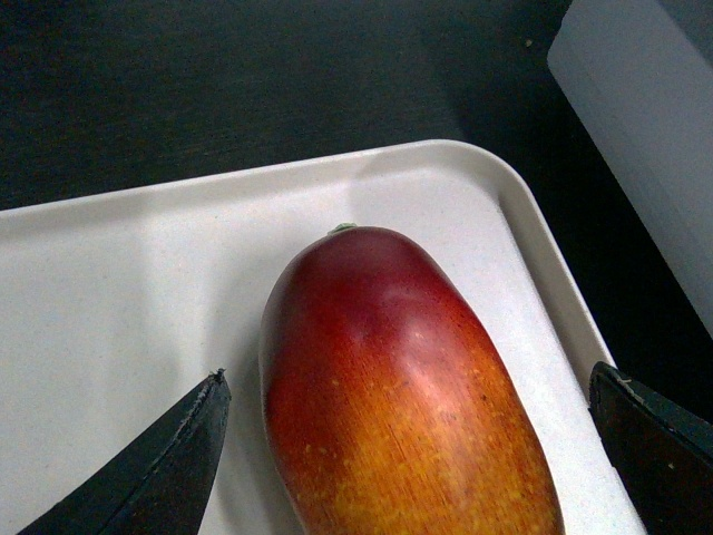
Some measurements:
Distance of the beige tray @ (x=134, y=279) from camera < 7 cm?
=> no
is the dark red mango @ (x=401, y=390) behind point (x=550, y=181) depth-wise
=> no
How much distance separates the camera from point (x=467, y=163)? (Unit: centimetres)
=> approx. 18.4 cm
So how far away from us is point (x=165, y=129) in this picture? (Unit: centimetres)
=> approx. 19.4 cm
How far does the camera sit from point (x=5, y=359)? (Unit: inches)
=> approx. 5.7 in
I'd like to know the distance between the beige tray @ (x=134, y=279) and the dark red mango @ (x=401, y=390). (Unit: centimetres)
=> approx. 11.6 cm
